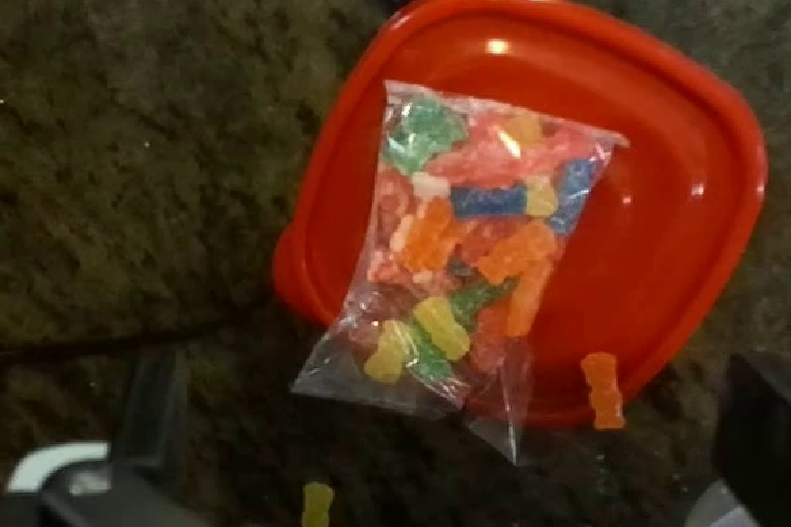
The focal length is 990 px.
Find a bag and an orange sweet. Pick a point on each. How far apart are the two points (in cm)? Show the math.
Bag: at (470, 237), depth ≈ 35.8 cm
Orange sweet: at (602, 390), depth ≈ 38.2 cm
Difference across the image ≈ 8.0 cm
Depth difference = 38.2 - 35.8 = 2.4 cm
Distance = √(difference across the image² + depth difference²) = √(8.0² + 2.4²) = 8.4 cm
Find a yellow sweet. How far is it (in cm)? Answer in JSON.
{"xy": [316, 514], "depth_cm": 45.1}
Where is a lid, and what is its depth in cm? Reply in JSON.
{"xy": [660, 225], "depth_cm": 36.5}
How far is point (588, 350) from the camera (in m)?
0.386
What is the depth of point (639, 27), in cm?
35.4
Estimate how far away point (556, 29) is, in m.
0.346
